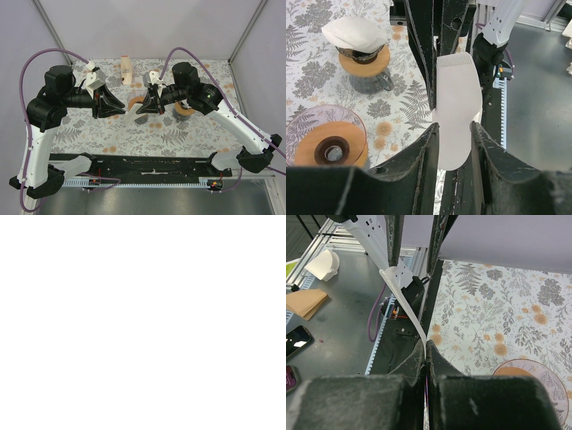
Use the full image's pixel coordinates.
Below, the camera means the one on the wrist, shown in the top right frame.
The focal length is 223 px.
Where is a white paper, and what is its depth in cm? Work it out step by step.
Pixel: (355, 29)
Edge pixels: (351, 48), (358, 17)
Size in pixels = √((358 − 351)² + (48 − 17)²) = 32 px
True size ≈ 7.0 cm
Distance = focal length × true size ÷ size in pixels = 223 × 7.0 ÷ 32 = 48.8 cm
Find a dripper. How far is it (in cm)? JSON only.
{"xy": [327, 143], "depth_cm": 40.8}
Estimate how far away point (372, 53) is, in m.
0.518
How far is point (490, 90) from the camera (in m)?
0.690
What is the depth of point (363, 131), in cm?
42.9
